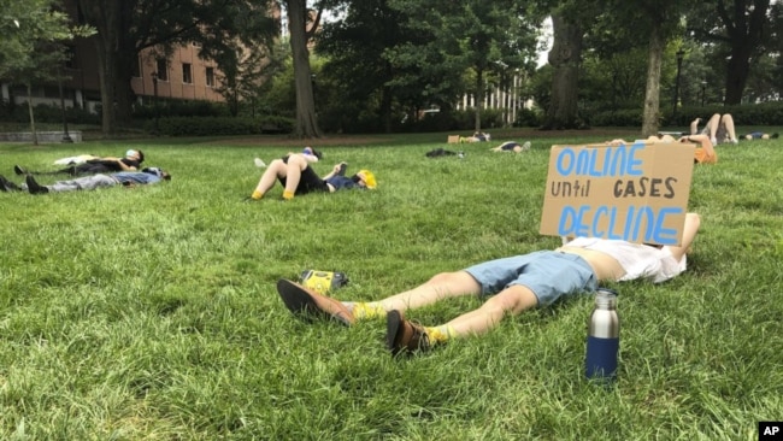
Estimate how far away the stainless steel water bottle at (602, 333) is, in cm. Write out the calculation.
Edge pixels: (606, 288), (600, 378)
Physical span ~ 33.8 cm
Span in the image = sqrt((606 - 600)**2 + (378 - 288)**2) = 90 px
Focal length ~ 590 px
Depth = focal length * physical span / span in the image = 590 * 33.8 / 90 = 221.6 cm
